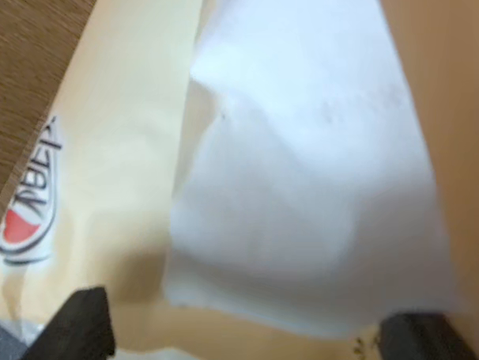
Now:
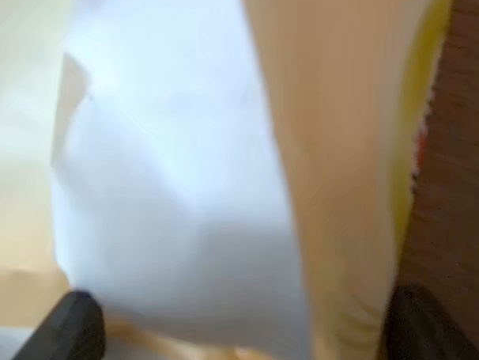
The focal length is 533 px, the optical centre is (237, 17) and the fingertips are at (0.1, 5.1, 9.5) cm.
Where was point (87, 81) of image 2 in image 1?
[215, 99]
